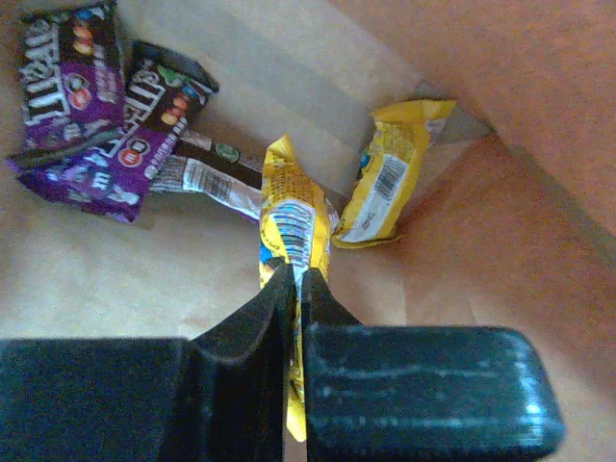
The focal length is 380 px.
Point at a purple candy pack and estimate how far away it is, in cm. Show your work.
Pixel: (71, 72)
Opposite edges: (22, 86), (123, 86)
Size in pixels = 123 − 22 = 101 px
Actual size ≈ 5.4 cm
Depth = focal length × actual size / size in pixels = 380 × 5.4 / 101 = 20.3 cm
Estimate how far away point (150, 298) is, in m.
0.219
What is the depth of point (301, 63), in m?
0.257
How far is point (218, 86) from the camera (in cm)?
27.0
